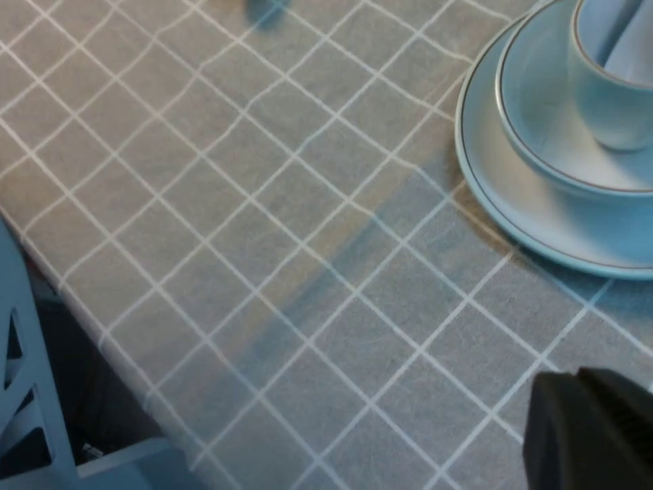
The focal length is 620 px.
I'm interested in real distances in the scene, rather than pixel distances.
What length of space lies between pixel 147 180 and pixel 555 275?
26.1 cm

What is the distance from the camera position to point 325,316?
351 millimetres

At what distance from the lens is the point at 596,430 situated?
0.096m

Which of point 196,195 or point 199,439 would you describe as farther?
point 196,195

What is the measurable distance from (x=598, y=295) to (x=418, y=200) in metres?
0.113

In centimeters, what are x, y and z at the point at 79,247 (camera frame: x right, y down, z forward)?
(-15.7, 0.2, 40.2)

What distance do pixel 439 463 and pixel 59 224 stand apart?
28.2 cm

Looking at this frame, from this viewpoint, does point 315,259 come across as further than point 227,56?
No

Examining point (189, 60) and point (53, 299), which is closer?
point (53, 299)

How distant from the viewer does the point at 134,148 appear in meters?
0.423

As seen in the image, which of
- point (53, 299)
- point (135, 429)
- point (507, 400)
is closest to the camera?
point (507, 400)

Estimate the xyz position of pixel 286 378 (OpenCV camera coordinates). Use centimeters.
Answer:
(-2.2, 7.4, 34.2)

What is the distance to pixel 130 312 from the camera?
37.7 cm

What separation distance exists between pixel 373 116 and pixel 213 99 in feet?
0.369

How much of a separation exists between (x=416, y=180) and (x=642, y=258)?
5.16 inches

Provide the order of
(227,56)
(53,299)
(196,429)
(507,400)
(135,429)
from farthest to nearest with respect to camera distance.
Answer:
1. (227,56)
2. (53,299)
3. (135,429)
4. (196,429)
5. (507,400)

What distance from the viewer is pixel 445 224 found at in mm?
357

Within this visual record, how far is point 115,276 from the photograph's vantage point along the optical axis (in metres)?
0.389

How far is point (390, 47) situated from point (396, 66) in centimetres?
1.6

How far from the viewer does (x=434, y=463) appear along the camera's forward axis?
31.0 cm

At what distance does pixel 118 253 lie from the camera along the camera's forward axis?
394 millimetres

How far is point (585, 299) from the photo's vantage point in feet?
1.068

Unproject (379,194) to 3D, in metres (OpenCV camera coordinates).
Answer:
(0.032, -0.031, 0.373)
